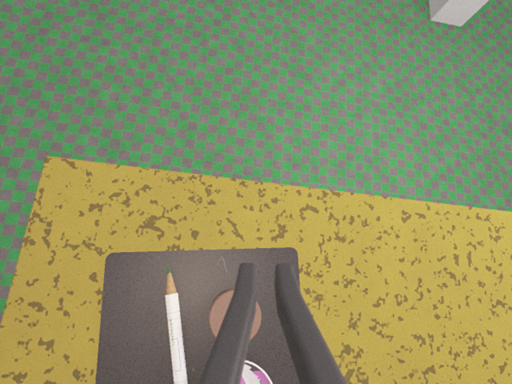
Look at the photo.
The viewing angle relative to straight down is 16 degrees.
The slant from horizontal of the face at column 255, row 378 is 44 degrees.
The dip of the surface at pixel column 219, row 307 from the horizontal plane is 0 degrees.
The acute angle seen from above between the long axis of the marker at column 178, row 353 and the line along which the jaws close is 79 degrees.
